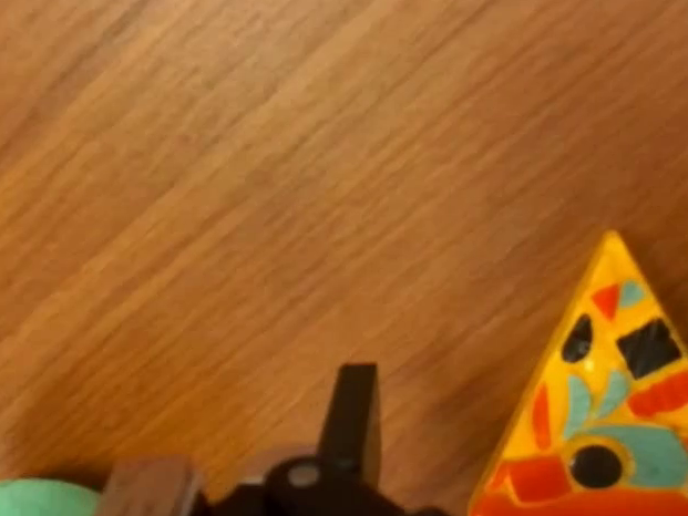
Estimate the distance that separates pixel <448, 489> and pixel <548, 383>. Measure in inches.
It comes to 1.6 inches.
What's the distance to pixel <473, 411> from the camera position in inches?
That's 7.0 inches.
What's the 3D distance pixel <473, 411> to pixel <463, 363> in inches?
Close to 0.4 inches.
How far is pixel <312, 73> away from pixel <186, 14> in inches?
Just about 1.2 inches.
